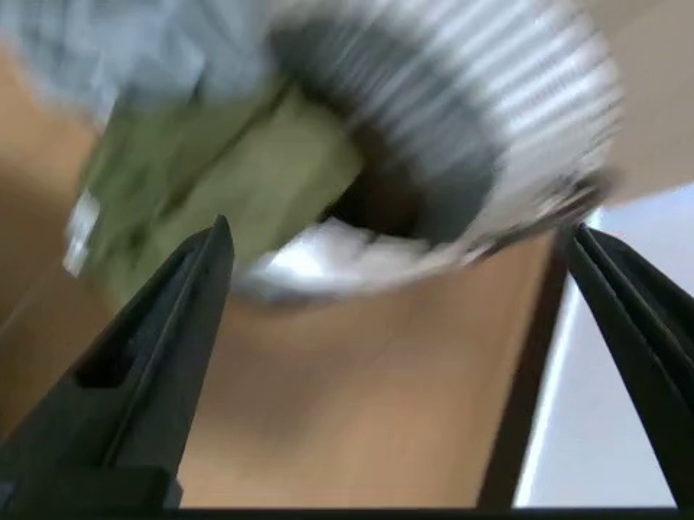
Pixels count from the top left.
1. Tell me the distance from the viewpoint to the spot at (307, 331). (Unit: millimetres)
792 mm
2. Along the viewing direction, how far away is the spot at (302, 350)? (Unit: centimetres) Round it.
78 cm
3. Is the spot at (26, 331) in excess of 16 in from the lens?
yes
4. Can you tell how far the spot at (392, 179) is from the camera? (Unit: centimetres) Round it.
81 cm
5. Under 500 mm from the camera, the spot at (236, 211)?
yes
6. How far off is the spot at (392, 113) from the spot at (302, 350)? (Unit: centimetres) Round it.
41 cm
